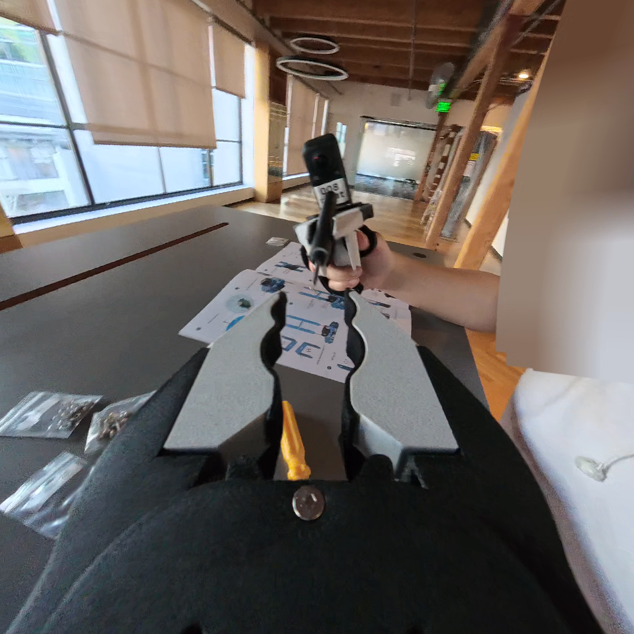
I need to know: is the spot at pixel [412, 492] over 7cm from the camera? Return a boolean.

False

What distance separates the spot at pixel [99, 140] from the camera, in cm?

303.8cm.

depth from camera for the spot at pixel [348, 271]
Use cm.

31.9cm.

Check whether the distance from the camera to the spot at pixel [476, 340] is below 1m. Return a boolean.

False

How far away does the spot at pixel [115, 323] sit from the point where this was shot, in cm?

33.0cm.

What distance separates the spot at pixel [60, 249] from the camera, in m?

0.477m.

